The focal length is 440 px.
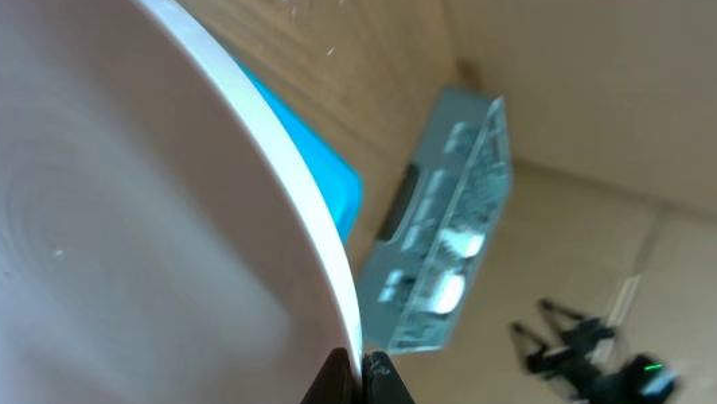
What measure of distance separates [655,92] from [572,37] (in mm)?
161

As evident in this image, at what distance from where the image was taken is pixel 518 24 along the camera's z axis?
0.668 meters

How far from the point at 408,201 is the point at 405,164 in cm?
6.4

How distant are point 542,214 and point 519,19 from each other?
0.634 m

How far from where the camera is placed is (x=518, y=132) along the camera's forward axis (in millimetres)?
1009

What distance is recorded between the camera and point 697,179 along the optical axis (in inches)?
33.12

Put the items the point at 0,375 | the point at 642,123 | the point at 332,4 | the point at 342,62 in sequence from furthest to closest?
the point at 642,123 → the point at 342,62 → the point at 332,4 → the point at 0,375

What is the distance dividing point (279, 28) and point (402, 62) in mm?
271

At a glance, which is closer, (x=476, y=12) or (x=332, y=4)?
(x=332, y=4)

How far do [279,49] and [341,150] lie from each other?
18.3cm

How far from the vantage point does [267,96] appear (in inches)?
15.35

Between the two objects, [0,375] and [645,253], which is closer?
[0,375]

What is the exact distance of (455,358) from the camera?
3.775ft

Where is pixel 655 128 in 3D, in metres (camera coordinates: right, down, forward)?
(0.513, -0.126, 0.750)

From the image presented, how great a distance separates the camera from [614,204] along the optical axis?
1.090 meters

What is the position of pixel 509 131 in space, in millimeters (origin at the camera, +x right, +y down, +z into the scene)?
(354, -165, 1029)

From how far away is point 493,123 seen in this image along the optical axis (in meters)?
0.871

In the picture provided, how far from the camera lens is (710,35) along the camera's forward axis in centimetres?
52.5

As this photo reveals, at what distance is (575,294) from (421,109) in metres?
0.672

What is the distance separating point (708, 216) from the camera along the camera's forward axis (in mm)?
974

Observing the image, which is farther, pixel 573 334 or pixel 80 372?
pixel 573 334

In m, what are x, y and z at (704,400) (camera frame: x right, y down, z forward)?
(0.766, 0.440, 0.944)

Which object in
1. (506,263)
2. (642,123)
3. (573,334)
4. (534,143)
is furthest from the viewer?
(506,263)
